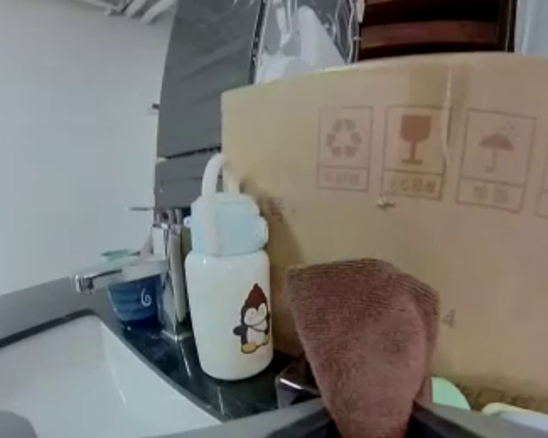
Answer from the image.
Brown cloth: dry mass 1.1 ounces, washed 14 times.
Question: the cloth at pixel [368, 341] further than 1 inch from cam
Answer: Yes

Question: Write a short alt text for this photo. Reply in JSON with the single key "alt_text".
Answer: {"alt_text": "A white bottle with a cartoon penguin beside a sink, next to a cardboard box and a brown cloth"}

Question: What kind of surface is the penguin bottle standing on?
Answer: It is standing on a dark, shiny countertop beside a white sink.

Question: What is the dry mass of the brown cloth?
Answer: The brown cloth has a dry mass of 1.1 ounces.

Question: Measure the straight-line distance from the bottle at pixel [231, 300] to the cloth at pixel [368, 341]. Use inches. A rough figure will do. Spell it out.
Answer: Seven inches

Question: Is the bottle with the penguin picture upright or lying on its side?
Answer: Upright

